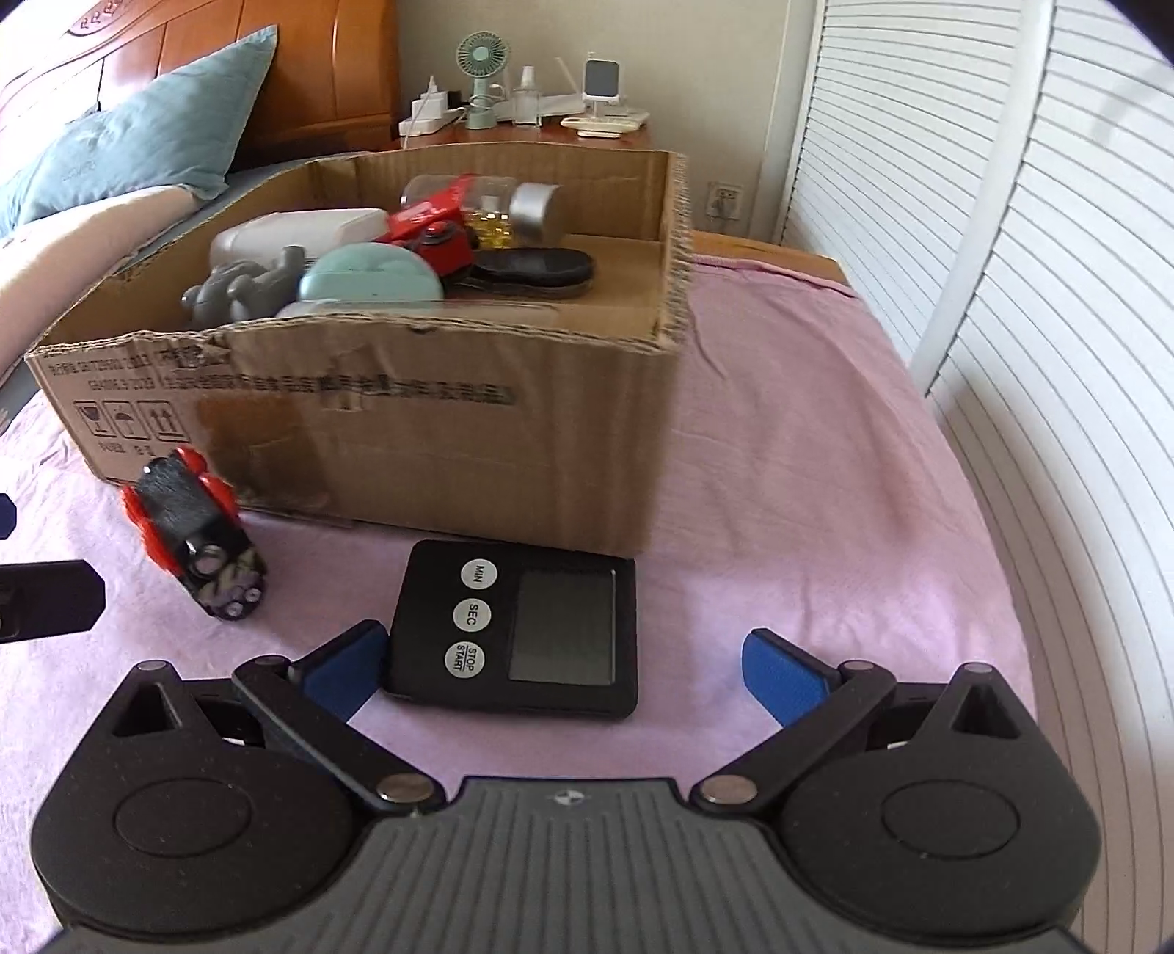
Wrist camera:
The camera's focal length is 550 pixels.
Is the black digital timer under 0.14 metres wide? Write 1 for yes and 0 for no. 1
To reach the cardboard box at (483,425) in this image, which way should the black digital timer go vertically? up
